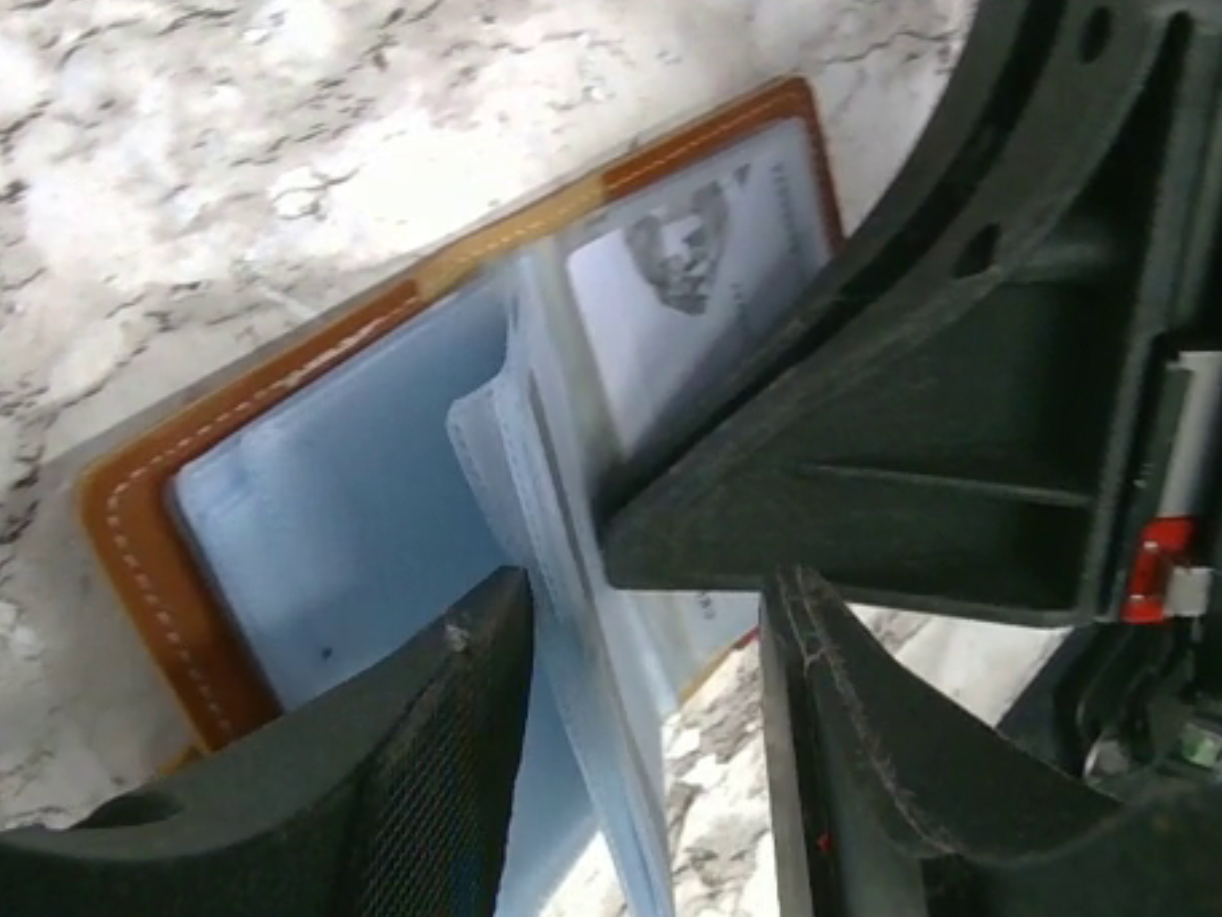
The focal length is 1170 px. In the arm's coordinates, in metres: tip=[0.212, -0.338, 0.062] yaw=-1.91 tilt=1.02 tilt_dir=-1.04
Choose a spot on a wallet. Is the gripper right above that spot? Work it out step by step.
Wallet: at (387, 465)
Spot straight below the gripper: (437, 533)
Error right in the picture ≈ -0.008 m
Error up in the picture ≈ 0.012 m
Picture right, in the arm's axes = (cos(yaw), sin(yaw)) = (cos(-1.91), sin(-1.91)) = (-0.333, -0.943)
Picture up, in the arm's axes = (-sin(yaw), cos(yaw)) = (0.943, -0.333)
Move = error right × picture right + error up × picture up = -0.008 × (-0.333, -0.943) + 0.012 × (0.943, -0.333) = (0.014, 0.004) m
Target = tip + move = (0.212, -0.338) + (0.014, 0.004) = (0.226, -0.334) m
Distance to move = √(0.014² + 0.004²) = 0.015 m
Lined up (within 0.02 m)? 0.015 < 0.02, so yes
